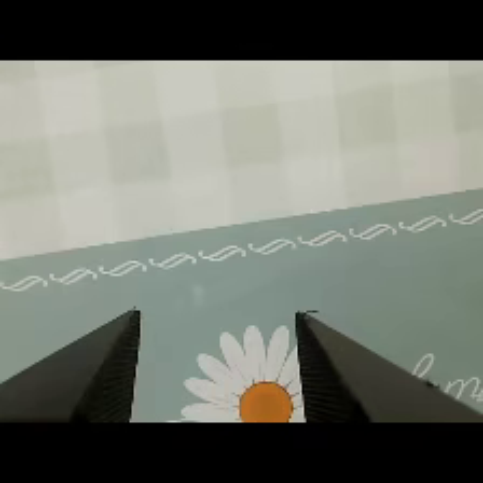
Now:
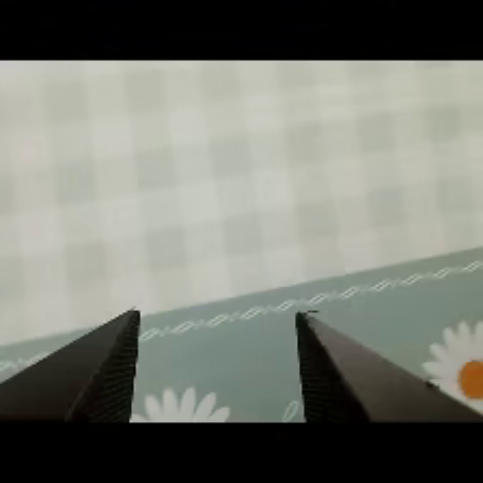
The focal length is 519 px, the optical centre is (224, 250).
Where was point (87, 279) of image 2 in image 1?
[139, 177]
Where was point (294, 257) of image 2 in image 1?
[438, 161]
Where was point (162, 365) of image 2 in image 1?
[238, 301]
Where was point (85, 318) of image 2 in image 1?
[136, 231]
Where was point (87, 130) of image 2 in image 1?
out of view
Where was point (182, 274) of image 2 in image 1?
[272, 178]
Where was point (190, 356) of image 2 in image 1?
[277, 292]
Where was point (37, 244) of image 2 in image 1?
[72, 125]
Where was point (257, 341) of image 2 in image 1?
[371, 278]
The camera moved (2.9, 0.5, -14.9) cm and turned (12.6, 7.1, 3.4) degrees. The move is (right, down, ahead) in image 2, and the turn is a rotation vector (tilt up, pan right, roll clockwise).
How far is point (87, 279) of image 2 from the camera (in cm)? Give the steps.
Same point in image 1: (139, 177)
Lens distortion: small
Corrected for the turn = (139, 177) rotated by (-12.6, -7.1, -3.4) degrees = (71, 299)
Disparity in y = 299 - 279 = 20 px
Pixels from centre = 299 - 250 = 49 px
Depth = (focal length * move down - pixels from centre * move ahead) / disparity = (519 * 0.5 - 49 * (-14.9)) / 20 = (259.5 - (-730.1)) / 20 = 989.6 / 20 = 49.5 cm
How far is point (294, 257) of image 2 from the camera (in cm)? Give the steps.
Same point in image 1: (438, 161)
Lens distortion: small
Corrected for the turn = (438, 161) rotated by (-12.6, -7.1, -3.4) degrees = (361, 267)
Disparity in x = 361 - 294 = 67 px
Pixels from centre = 361 - 224 = 137 px
Depth = (focal length * move right - pixels from centre * move ahead) / disparity = (519 * 2.9 - 137 * (-14.9)) / 67 = (1505.1 - (-2041.3)) / 67 = 3546.4 / 67 = 52.9 cm
